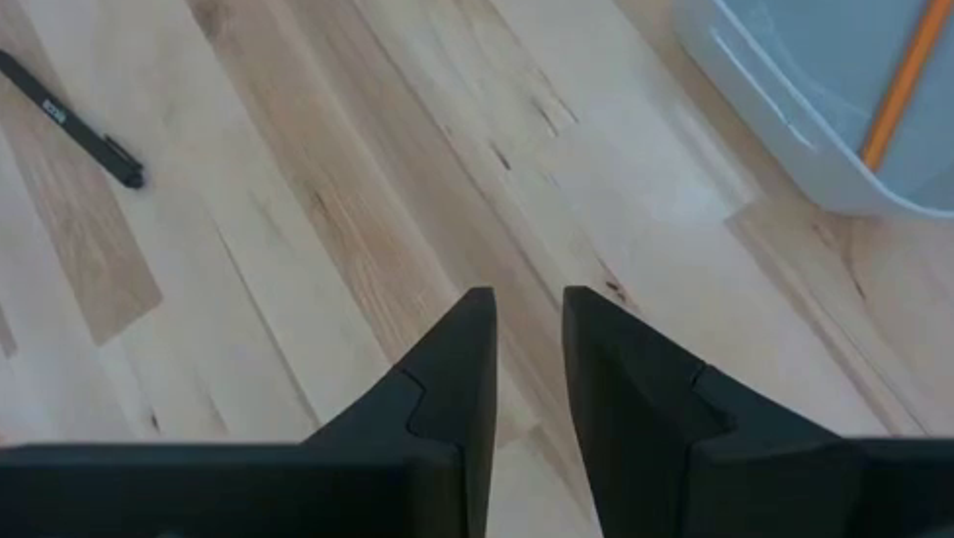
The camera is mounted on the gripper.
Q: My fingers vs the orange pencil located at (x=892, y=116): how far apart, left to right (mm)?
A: 157 millimetres right
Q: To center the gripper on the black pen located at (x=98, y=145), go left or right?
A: left
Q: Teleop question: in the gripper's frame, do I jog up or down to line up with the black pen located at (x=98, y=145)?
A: down
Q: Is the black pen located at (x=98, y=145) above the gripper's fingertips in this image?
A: yes
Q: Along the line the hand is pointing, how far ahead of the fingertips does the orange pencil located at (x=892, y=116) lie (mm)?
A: 148 millimetres
